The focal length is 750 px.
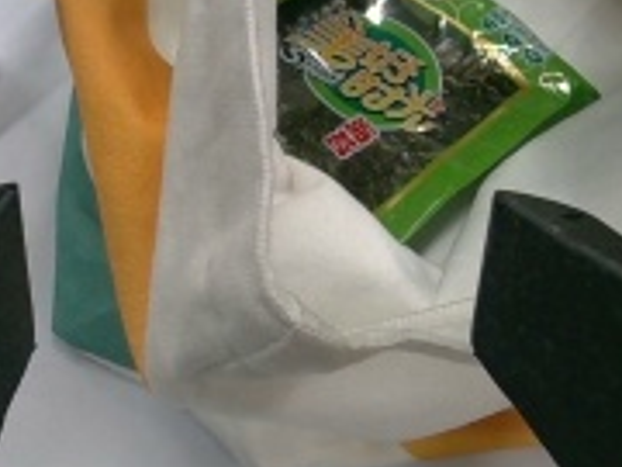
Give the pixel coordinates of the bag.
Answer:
(215,223)

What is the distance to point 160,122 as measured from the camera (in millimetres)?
165

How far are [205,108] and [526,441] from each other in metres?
0.162

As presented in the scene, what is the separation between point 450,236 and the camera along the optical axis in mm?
248

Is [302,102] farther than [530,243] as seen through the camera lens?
Yes

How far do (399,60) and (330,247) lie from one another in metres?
0.109

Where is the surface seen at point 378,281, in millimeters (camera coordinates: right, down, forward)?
(16, 12, 193)

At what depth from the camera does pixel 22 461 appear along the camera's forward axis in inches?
8.05

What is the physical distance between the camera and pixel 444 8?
290 mm

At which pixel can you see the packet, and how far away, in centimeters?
(412, 88), 27.3 centimeters

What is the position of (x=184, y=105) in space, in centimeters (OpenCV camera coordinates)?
(-2.4, -2.4, 13.9)

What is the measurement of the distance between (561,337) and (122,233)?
103 mm

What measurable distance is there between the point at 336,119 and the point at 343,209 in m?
0.067

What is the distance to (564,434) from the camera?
0.310 feet

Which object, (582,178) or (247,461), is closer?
(247,461)

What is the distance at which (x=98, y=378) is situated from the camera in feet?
0.724

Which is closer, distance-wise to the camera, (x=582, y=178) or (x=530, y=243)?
(x=530, y=243)

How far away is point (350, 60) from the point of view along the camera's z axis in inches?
10.71

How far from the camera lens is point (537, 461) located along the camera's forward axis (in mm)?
244
